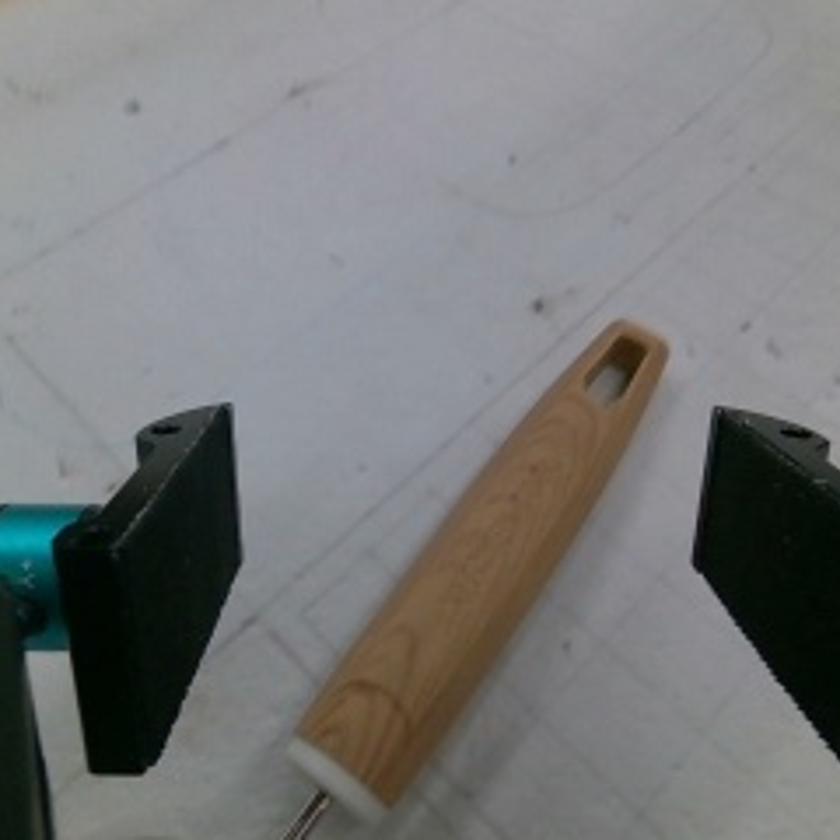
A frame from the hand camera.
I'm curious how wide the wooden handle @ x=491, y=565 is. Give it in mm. 23 millimetres.
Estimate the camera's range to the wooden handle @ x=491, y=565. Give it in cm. 14.3 centimetres.
